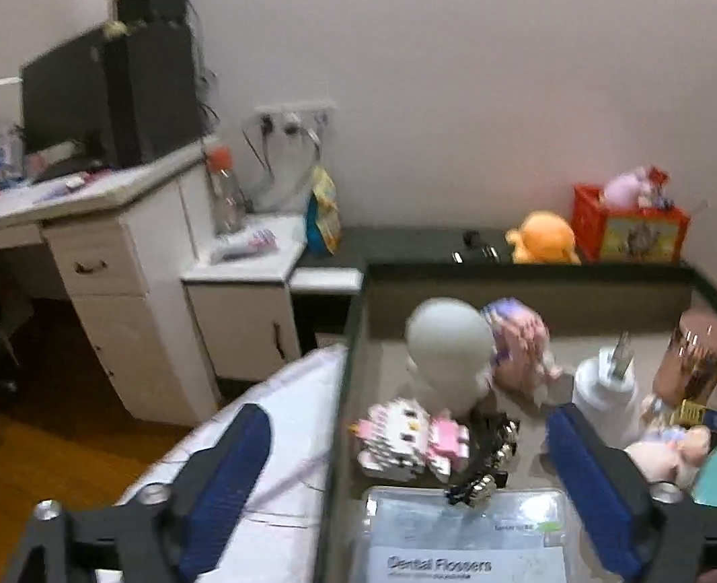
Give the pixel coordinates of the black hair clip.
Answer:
[483, 460]

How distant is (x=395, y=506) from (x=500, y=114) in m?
1.142

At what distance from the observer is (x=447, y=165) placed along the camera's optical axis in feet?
3.787

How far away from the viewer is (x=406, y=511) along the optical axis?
0.499 ft

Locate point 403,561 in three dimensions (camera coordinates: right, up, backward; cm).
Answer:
(1.4, -10.2, -13.2)

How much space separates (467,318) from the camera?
20.6cm

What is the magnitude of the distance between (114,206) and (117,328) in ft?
1.137

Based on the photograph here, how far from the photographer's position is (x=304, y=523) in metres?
0.182

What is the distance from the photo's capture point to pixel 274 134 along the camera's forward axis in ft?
3.821

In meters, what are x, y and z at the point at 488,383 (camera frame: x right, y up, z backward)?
(0.074, -0.053, -0.225)

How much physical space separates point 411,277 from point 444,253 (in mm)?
826

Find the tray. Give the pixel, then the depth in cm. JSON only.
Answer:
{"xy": [342, 392], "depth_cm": 19.1}

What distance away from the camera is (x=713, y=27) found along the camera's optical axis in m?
0.733

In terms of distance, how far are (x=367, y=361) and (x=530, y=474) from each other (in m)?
0.128

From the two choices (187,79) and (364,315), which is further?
(187,79)

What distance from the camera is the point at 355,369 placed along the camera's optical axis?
0.229m

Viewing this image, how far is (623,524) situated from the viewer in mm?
57

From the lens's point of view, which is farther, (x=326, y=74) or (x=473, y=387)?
(x=326, y=74)

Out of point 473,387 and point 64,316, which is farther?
point 64,316
